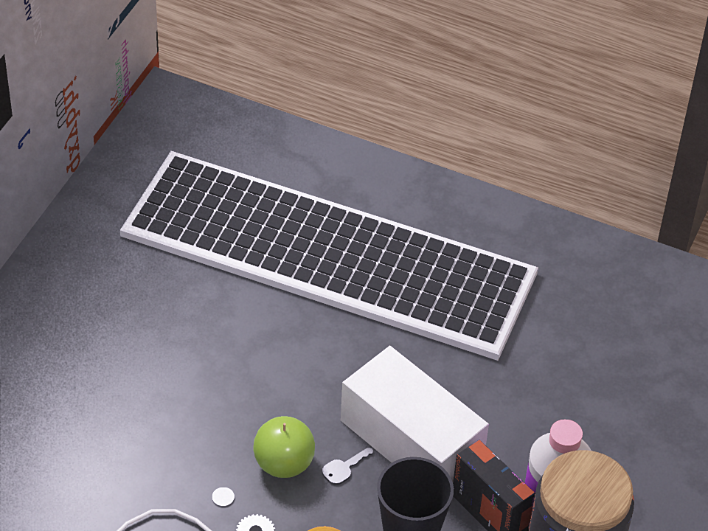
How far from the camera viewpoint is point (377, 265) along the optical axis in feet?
7.176

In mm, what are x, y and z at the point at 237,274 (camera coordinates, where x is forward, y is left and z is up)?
(2187, 125, -10)

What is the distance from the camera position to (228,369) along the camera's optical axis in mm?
2106

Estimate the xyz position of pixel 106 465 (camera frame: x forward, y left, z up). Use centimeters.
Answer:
(202.2, 24.5, -19.8)

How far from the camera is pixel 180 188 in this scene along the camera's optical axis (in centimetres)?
224.6

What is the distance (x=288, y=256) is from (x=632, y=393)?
39.2cm

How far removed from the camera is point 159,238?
220.1 centimetres

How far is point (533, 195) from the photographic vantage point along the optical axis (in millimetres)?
3316

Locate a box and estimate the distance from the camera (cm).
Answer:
(492, 490), 193.7 cm

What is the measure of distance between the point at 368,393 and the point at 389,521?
0.149 meters

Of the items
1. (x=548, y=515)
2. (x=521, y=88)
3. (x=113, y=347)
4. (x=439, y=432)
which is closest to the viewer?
(x=548, y=515)

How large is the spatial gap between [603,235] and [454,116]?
1207 mm

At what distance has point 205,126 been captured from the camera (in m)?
2.333

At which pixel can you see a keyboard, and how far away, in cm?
(332,254), 219.1 cm

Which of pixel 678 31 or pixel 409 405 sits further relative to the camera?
pixel 678 31

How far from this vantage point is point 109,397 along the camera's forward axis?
2.077 m

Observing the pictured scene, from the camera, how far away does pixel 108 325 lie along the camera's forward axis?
2138mm

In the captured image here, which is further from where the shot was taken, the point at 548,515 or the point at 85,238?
the point at 85,238

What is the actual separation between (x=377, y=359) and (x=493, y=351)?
145 mm
